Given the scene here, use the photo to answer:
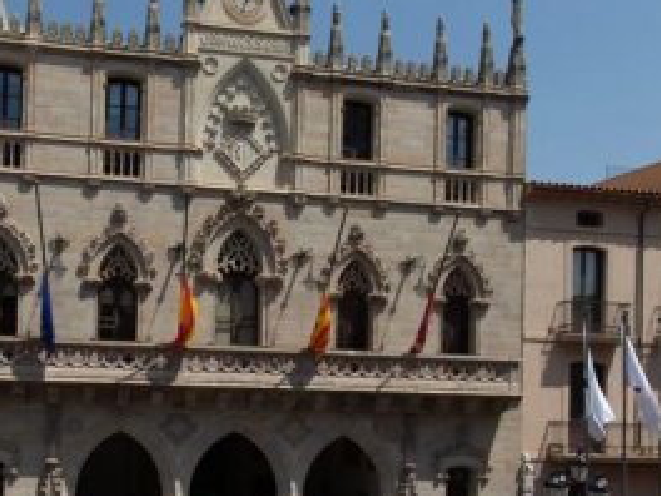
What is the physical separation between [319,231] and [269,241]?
1501 millimetres

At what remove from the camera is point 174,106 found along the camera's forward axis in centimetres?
3426

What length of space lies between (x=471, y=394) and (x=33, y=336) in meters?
12.3

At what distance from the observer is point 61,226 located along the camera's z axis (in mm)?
32680

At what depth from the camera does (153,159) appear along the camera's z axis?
33.8 metres

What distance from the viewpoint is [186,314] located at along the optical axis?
3224 centimetres

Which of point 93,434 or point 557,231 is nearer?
point 93,434

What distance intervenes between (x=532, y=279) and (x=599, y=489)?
14.9 metres

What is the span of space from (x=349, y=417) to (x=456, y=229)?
636 centimetres

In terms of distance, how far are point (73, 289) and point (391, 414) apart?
31.4ft

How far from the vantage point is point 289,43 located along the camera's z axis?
3557 centimetres

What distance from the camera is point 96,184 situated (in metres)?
33.1

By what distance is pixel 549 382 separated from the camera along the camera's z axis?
3742 centimetres

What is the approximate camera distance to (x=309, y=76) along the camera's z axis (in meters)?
35.6

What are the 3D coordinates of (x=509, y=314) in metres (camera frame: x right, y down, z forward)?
(5.15, 1.94, 37.03)

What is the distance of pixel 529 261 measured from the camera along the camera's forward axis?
37.6 meters

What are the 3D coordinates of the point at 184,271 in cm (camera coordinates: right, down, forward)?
(-393, 63, 3348)

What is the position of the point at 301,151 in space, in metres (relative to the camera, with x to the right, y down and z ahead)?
(-0.82, -2.68, 35.28)

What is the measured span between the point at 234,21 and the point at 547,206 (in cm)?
1072
